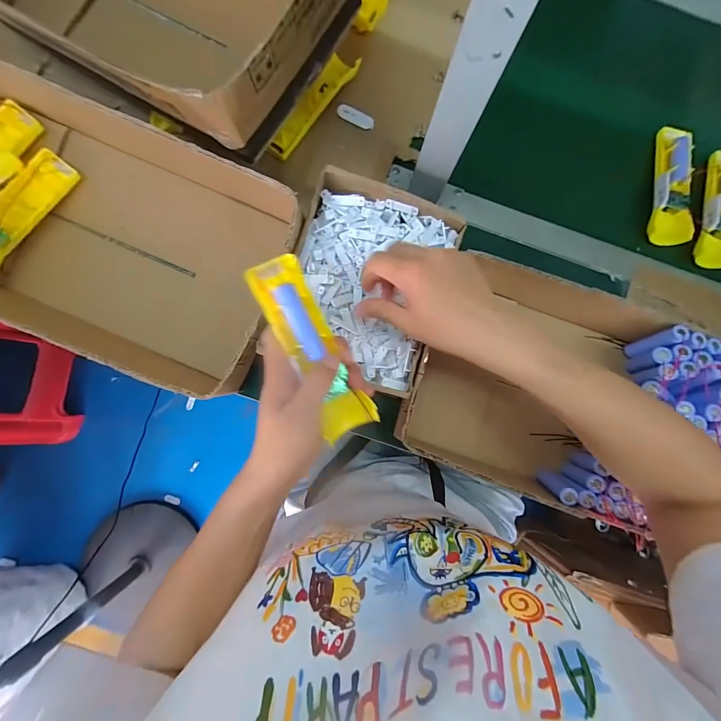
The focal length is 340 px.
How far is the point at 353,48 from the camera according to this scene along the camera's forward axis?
1.455ft

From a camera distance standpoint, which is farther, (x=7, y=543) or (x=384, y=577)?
(x=7, y=543)

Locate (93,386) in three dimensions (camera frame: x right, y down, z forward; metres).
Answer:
(-0.905, 0.090, 1.137)

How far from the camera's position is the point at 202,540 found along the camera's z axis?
0.267 m

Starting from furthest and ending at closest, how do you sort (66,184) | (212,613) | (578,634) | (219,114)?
1. (66,184)
2. (219,114)
3. (212,613)
4. (578,634)

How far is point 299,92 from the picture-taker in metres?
0.343

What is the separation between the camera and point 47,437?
1049 millimetres

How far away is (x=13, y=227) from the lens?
375mm

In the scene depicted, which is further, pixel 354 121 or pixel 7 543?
pixel 7 543

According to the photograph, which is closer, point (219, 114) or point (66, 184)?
point (219, 114)

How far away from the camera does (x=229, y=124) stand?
0.298m

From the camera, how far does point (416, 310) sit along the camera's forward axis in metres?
0.283

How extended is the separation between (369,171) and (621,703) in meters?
0.500

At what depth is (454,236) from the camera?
375 mm

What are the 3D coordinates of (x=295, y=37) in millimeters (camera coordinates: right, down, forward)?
(-57, -282, 292)

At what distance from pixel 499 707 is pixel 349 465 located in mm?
372

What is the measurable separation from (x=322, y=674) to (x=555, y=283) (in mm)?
380

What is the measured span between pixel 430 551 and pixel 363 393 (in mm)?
130

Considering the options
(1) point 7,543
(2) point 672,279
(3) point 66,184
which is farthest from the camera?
(1) point 7,543

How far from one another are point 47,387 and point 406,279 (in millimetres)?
1234

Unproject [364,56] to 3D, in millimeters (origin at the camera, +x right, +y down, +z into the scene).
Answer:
(5, -403, 445)

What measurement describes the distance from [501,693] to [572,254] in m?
0.467

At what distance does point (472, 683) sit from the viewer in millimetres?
156
